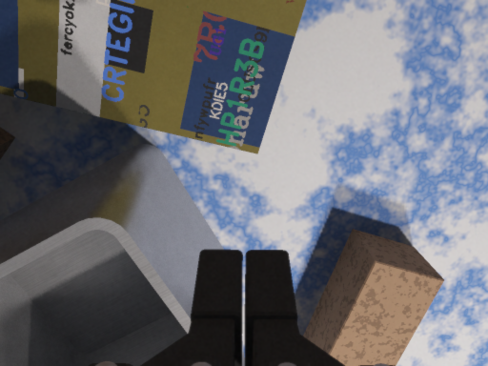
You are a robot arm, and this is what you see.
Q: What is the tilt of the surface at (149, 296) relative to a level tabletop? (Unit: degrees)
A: About 0 deg.
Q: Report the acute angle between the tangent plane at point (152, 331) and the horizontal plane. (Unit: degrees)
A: About 90 deg.
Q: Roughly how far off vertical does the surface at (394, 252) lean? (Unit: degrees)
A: About 0 deg.
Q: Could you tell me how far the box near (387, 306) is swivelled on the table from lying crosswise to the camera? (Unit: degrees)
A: About 71 deg.
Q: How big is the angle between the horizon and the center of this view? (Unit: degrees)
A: About 70 deg.
